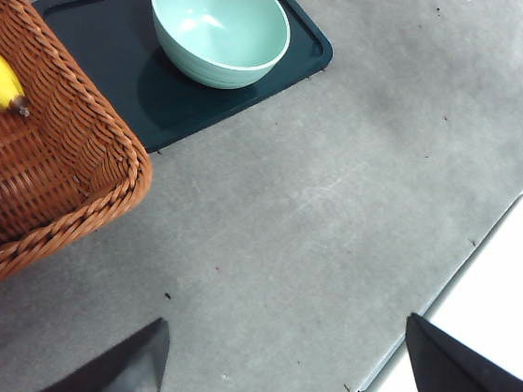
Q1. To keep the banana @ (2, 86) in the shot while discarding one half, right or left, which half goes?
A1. right

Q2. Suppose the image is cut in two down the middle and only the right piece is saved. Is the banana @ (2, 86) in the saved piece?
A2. no

